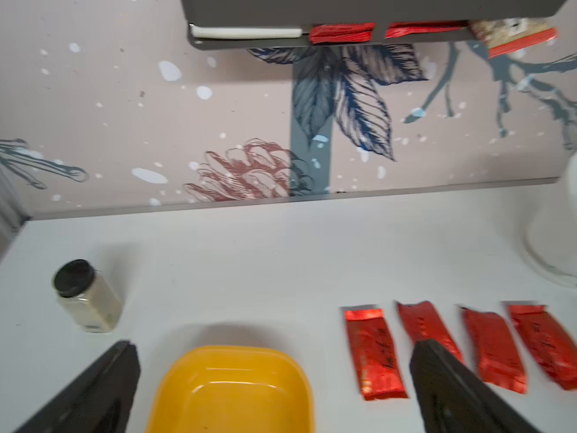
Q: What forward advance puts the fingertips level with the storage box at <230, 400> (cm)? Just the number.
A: 13.9
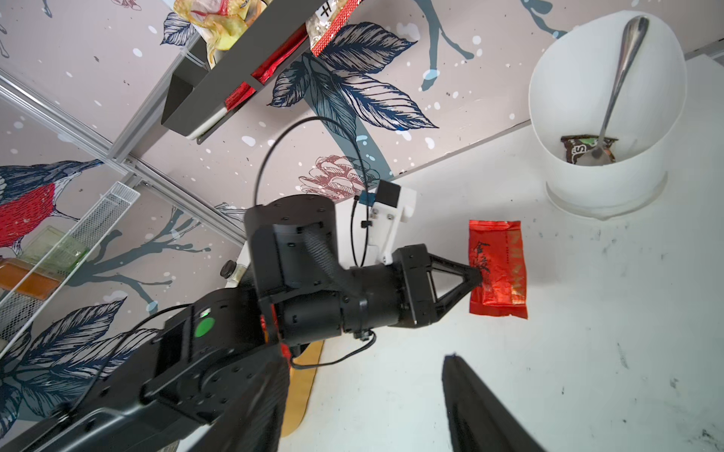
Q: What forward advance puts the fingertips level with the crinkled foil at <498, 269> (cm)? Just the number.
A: 16.0
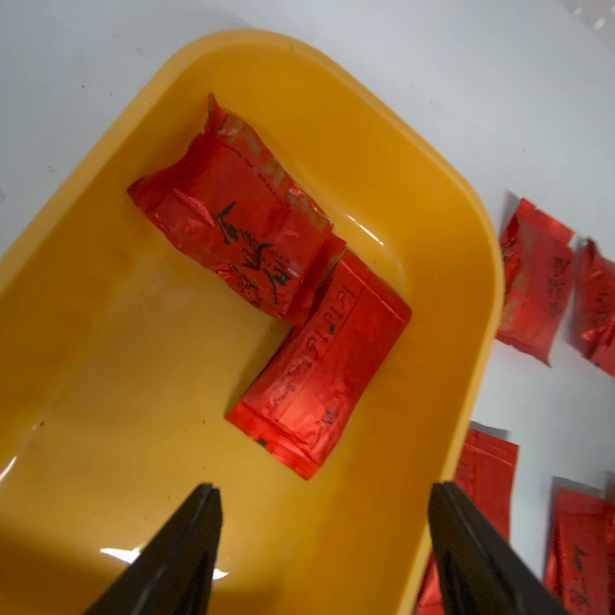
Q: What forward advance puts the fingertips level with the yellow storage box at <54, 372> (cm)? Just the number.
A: 5.2
